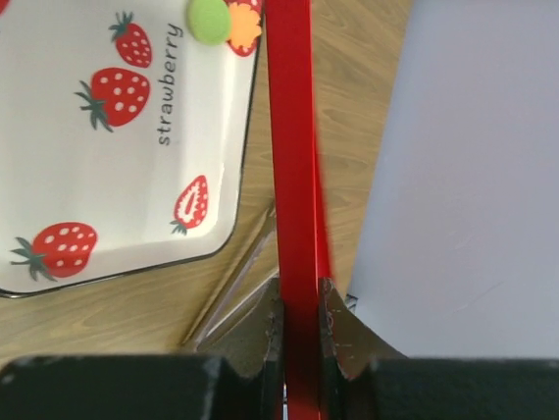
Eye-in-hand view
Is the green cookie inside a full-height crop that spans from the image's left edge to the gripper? Yes.
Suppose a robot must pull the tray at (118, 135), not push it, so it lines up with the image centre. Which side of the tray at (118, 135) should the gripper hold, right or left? Right.
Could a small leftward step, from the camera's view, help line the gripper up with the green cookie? Yes.
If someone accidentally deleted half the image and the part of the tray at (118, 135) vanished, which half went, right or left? Left.
